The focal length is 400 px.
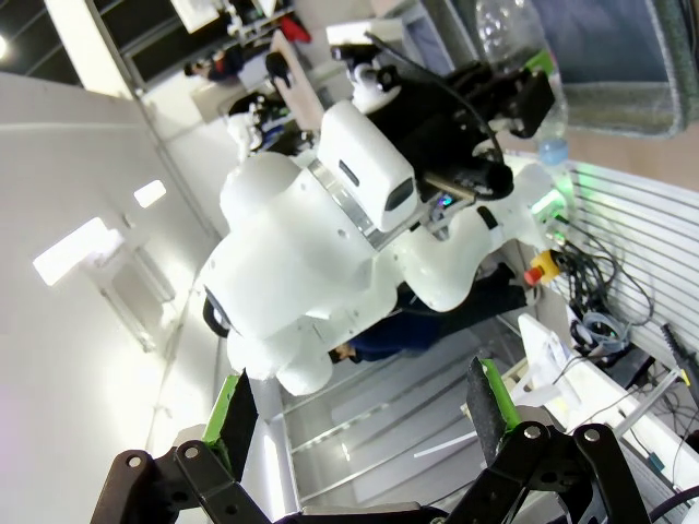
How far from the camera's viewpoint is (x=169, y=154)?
5.841m

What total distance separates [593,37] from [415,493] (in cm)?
346.8

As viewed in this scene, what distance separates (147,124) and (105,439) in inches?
211.79

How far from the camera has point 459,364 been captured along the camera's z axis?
4.037 meters

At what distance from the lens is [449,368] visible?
4054mm

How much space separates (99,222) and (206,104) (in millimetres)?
3647

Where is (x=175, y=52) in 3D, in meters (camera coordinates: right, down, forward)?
(-2.738, -3.484, 5.317)

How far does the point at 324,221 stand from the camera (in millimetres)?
267

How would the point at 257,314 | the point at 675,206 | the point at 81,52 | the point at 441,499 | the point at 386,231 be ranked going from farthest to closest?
1. the point at 81,52
2. the point at 441,499
3. the point at 675,206
4. the point at 257,314
5. the point at 386,231

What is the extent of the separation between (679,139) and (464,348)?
4125mm

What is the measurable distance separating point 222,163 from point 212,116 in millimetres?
782

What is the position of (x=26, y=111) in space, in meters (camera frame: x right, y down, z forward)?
(-2.482, -1.235, 2.189)

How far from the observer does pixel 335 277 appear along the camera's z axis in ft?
0.935

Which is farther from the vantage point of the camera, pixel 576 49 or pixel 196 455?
pixel 576 49

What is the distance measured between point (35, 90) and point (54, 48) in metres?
3.018

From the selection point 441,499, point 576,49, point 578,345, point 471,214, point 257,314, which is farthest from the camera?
point 441,499

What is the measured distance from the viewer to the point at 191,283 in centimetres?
421.5

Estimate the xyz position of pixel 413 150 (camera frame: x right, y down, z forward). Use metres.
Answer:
(0.046, -0.084, 0.268)

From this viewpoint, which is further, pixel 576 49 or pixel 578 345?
pixel 578 345

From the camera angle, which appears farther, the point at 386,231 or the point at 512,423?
the point at 386,231

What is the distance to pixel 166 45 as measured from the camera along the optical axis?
206.22 inches

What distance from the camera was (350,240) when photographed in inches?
10.66

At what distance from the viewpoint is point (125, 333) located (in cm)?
241.1
